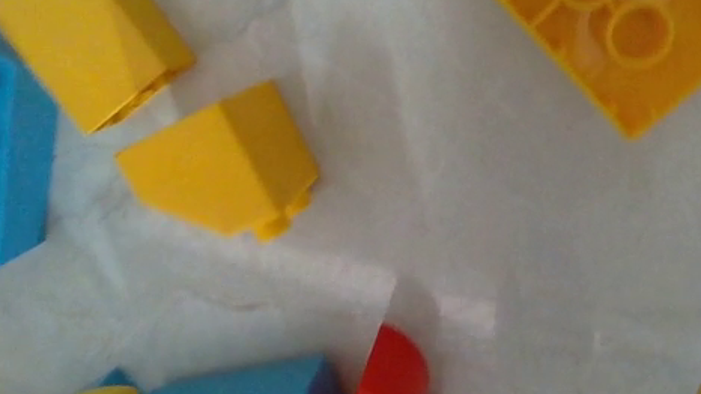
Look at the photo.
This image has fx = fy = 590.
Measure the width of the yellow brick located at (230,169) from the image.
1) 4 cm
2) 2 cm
1)
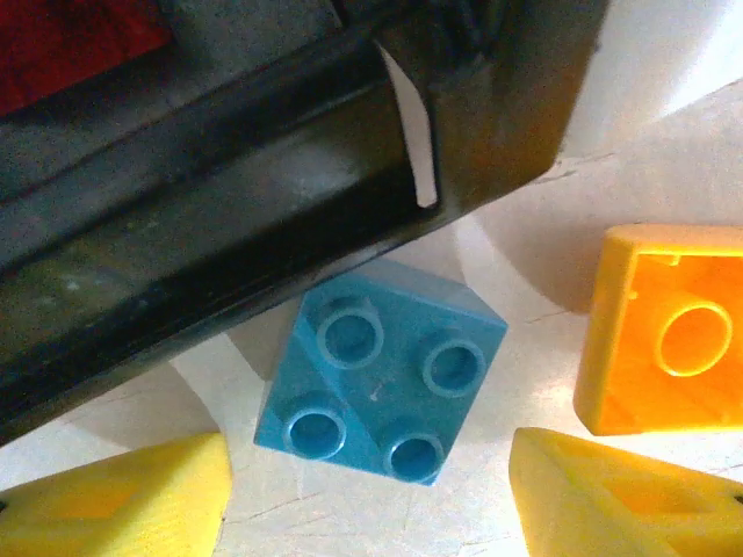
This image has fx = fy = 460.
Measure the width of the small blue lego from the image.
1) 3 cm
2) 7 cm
1)
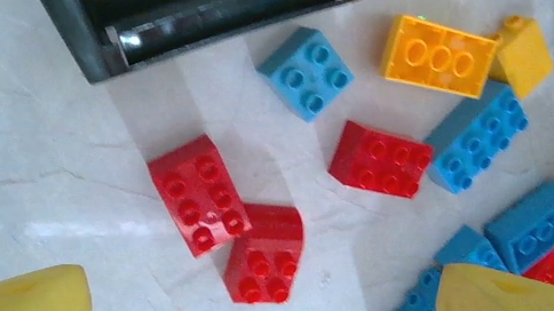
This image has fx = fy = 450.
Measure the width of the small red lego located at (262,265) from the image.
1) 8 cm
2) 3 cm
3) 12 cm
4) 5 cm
2)
